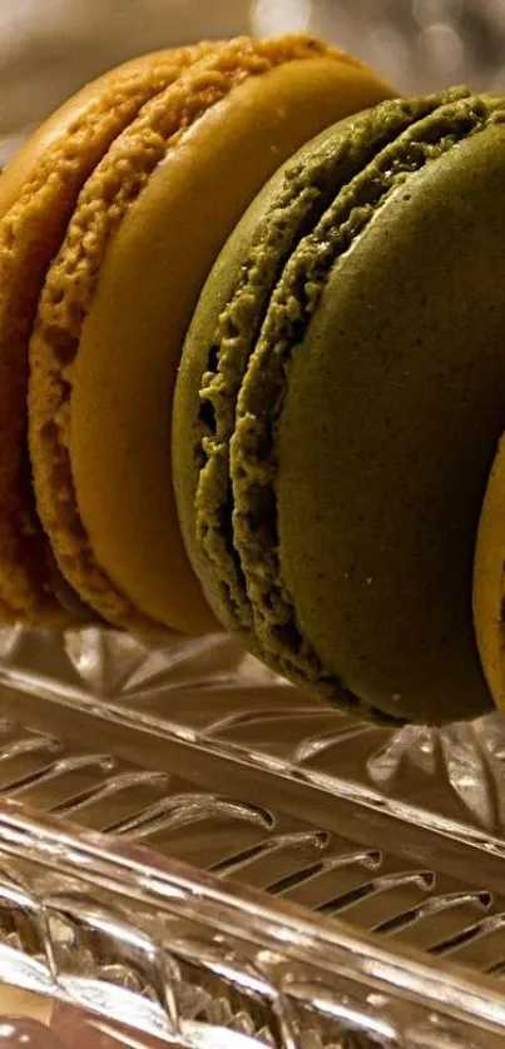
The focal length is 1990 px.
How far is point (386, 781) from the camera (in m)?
0.156
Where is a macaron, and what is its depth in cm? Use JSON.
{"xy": [153, 307], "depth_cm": 14.4}
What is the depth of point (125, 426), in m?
0.146
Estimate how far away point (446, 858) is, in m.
0.148
